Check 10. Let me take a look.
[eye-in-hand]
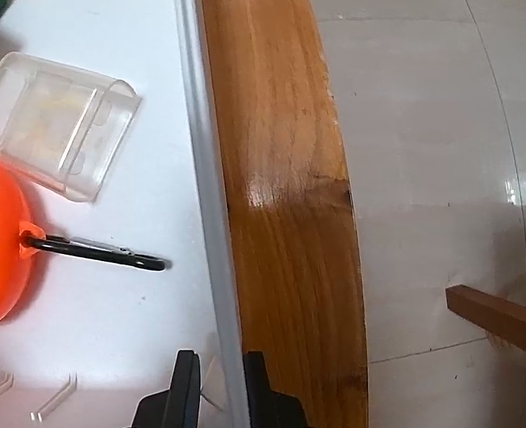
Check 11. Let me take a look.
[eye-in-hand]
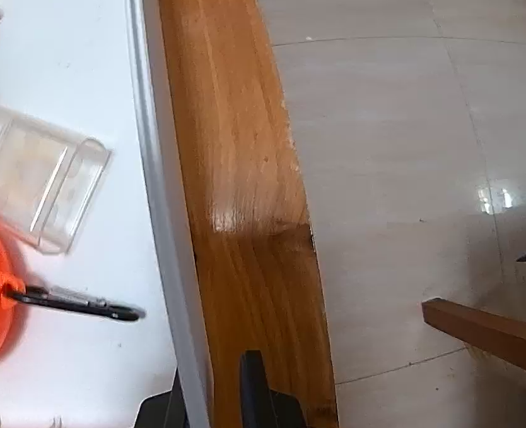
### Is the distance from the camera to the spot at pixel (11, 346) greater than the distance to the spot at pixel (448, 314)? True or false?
false

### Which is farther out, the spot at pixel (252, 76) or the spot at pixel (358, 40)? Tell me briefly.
The more distant is the spot at pixel (358, 40).

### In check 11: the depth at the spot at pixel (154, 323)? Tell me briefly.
Roughly 5.8 inches.

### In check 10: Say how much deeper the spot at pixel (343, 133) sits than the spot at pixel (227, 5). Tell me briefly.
It's 26.7 inches farther away.

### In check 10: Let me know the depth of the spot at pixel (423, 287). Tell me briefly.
I'd say 32.7 inches.

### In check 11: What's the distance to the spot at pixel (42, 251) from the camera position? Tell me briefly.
Depth: 5.8 inches.

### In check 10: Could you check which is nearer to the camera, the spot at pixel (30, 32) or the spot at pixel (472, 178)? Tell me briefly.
It looks like the spot at pixel (30, 32) is nearer.

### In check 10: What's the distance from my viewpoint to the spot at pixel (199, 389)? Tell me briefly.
Around 3.8 inches.

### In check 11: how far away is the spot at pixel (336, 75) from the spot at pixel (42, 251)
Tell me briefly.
It comes to 33.8 inches.

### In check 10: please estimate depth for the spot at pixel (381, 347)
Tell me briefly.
I'd estimate 32.5 inches.

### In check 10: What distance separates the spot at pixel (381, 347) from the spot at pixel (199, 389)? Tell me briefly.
roughly 32.5 inches

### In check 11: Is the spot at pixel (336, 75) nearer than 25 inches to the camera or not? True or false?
false

